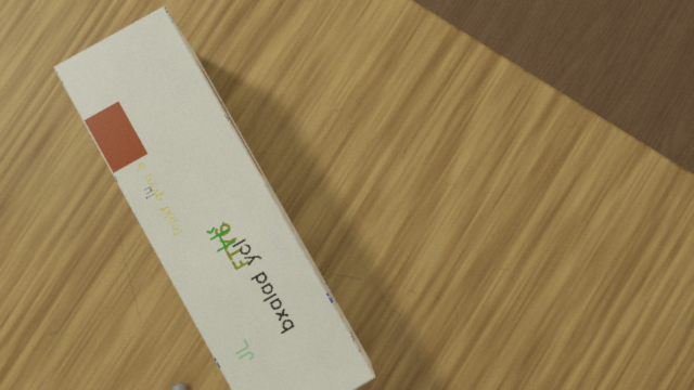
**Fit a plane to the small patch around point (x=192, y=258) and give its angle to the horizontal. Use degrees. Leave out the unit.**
0

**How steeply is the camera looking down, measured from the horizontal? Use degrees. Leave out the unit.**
84

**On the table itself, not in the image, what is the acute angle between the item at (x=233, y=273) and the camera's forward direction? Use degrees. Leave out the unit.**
31

